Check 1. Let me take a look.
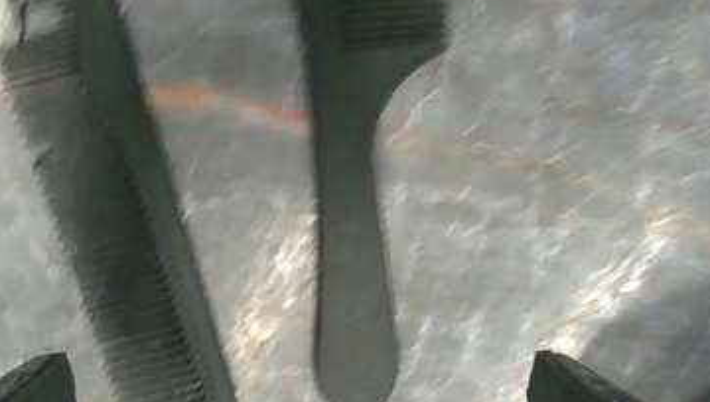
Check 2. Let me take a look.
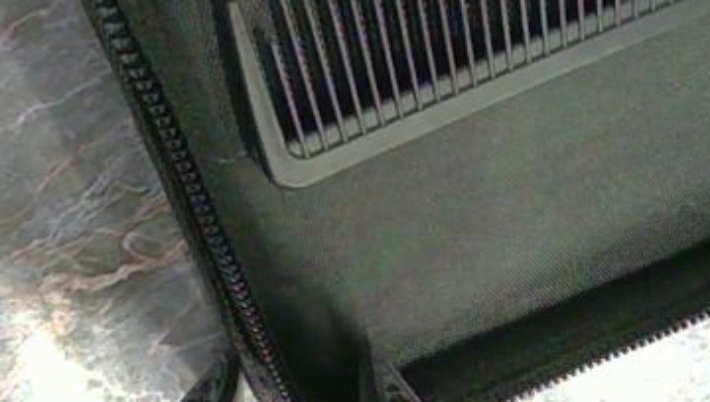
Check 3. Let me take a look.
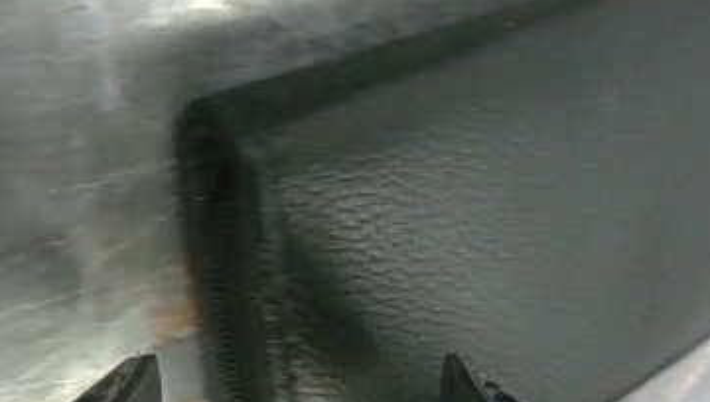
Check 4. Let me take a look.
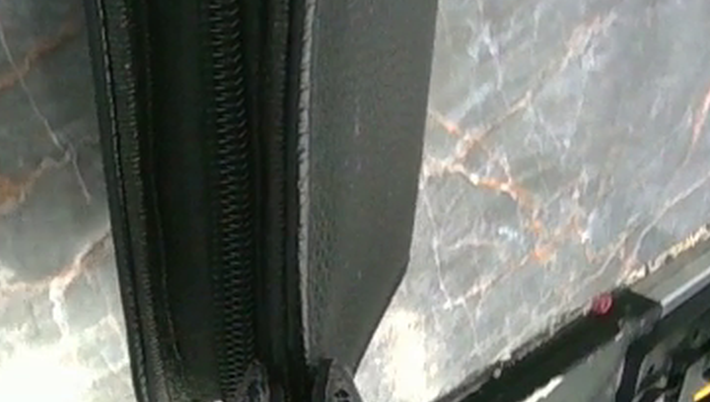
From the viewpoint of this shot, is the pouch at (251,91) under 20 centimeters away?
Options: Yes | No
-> Yes
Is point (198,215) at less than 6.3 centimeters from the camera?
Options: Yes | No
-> No
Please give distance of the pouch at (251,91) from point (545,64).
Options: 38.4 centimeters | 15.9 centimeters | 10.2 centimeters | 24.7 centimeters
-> 15.9 centimeters
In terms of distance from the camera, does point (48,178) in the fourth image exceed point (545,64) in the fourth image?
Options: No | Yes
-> No
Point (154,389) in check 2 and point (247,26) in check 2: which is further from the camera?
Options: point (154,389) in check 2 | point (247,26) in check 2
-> point (154,389) in check 2
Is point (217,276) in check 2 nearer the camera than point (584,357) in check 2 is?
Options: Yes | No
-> Yes
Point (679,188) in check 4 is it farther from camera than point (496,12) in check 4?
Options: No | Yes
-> Yes
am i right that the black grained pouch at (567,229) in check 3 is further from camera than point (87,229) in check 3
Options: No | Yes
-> Yes
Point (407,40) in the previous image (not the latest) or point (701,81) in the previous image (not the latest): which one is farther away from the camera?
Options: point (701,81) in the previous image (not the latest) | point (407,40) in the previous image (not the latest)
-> point (701,81) in the previous image (not the latest)
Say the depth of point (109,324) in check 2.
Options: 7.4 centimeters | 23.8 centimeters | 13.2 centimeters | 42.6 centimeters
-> 13.2 centimeters
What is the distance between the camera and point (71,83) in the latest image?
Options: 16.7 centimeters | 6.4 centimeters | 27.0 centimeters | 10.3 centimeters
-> 16.7 centimeters
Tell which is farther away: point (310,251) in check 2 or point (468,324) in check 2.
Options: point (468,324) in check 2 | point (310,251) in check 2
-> point (468,324) in check 2
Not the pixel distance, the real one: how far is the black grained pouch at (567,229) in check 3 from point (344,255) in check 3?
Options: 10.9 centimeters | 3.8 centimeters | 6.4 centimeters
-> 6.4 centimeters
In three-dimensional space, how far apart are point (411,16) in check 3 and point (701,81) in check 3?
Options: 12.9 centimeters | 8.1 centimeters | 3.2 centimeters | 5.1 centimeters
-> 8.1 centimeters
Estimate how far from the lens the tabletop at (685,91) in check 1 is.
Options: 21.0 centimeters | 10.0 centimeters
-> 21.0 centimeters
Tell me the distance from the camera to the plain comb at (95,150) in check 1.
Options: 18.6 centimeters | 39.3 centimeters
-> 18.6 centimeters
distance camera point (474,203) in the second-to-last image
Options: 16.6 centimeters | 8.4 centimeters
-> 16.6 centimeters
